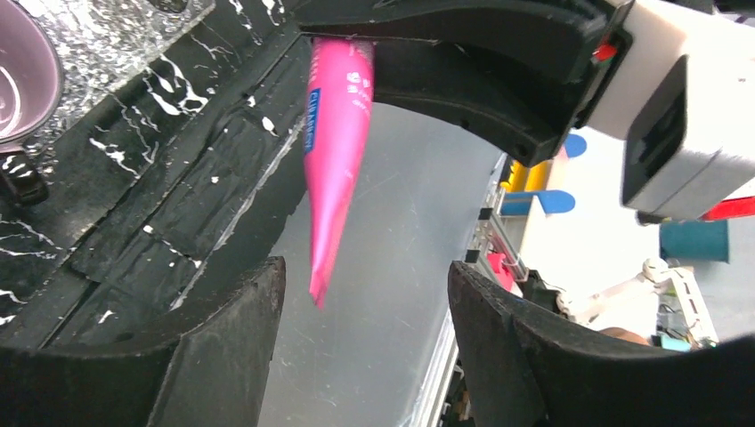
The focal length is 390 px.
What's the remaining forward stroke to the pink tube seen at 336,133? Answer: Around 1.5 inches to go.
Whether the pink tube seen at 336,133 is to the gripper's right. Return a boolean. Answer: false
